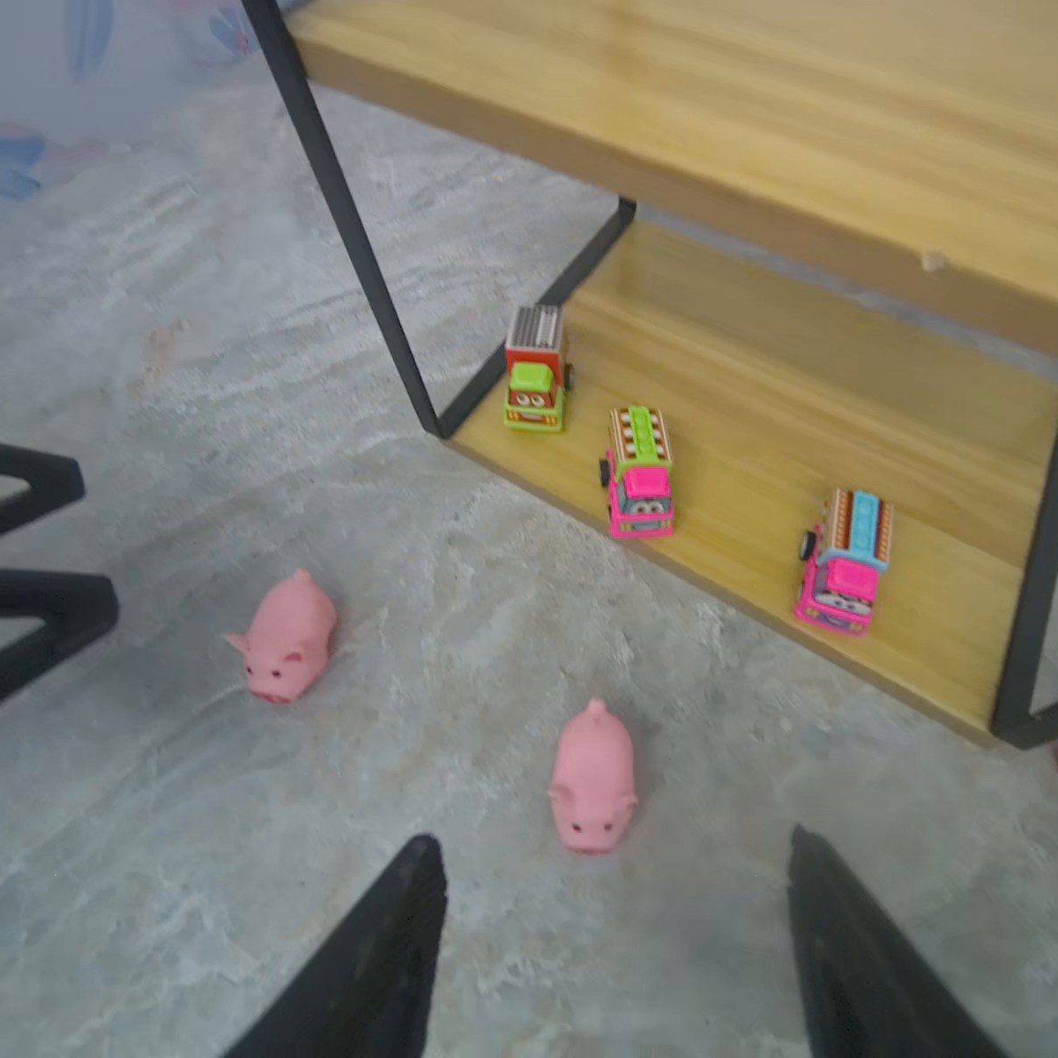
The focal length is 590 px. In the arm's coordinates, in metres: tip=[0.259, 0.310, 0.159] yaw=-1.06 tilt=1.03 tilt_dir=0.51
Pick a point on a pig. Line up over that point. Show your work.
Pig: at (286, 644)
Going straight down, the gripper lands at: (612, 901)
Error right in the picture: about -0.129 m
Error up in the picture: about 0.084 m
Picture right, in the arm's axes = (cos(yaw), sin(yaw)) = (cos(-1.06), sin(-1.06)) = (0.489, -0.872)
Picture up, in the arm's axes = (-sin(yaw), cos(yaw)) = (0.872, 0.489)
Move = error right * picture right + error up * picture up = -0.129 * (0.489, -0.872) + 0.084 * (0.872, 0.489) = (0.010, 0.154) m
Target = tip + move = (0.259, 0.310) + (0.010, 0.154) = (0.269, 0.464) m
Length of the move = sqrt(0.010^2 + 0.154^2) = 0.154 m
Lined up before moving (within 0.02 m)? 0.154 >= 0.02, so no
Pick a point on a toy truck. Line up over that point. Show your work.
Toy truck: at (845, 545)
Going straight down, the gripper lands at: (612, 901)
Error right in the picture: about 0.094 m
Error up in the picture: about 0.112 m
Picture right, in the arm's axes = (cos(yaw), sin(yaw)) = (cos(-1.06), sin(-1.06)) = (0.489, -0.872)
Picture up, in the arm's axes = (-sin(yaw), cos(yaw)) = (0.872, 0.489)
Move = error right * picture right + error up * picture up = 0.094 * (0.489, -0.872) + 0.112 * (0.872, 0.489) = (0.144, -0.027) m
Target = tip + move = (0.259, 0.310) + (0.144, -0.027) = (0.403, 0.283) m
Length of the move = sqrt(0.144^2 + (-0.027)^2) = 0.147 m
Lined up before moving (within 0.02 m)? 0.147 >= 0.02, so no
